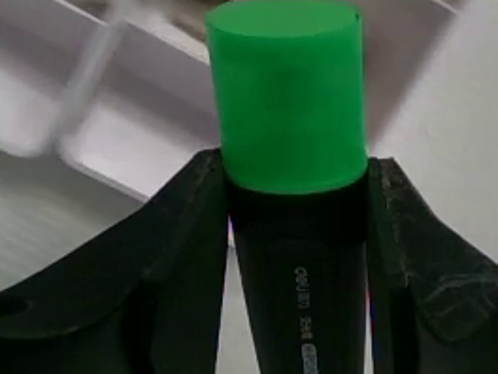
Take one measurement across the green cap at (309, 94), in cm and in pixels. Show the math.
Actual span: about 2.6 cm
Endpoints: (216, 98), (365, 92)
Span in pixels = sqrt((365 - 216)^2 + (98 - 92)^2) = 149 px
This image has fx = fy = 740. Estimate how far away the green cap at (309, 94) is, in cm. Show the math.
Distance = focal length * actual span / span in pixels = 740 * 2.6 / 149 = 12.9 cm
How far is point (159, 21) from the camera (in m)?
0.320
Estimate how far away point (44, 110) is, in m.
0.306
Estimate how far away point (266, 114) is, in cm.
12.2
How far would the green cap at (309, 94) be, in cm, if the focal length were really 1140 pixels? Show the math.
Distance = focal length * actual span / span in pixels = 1140 * 2.6 / 149 = 19.9 cm
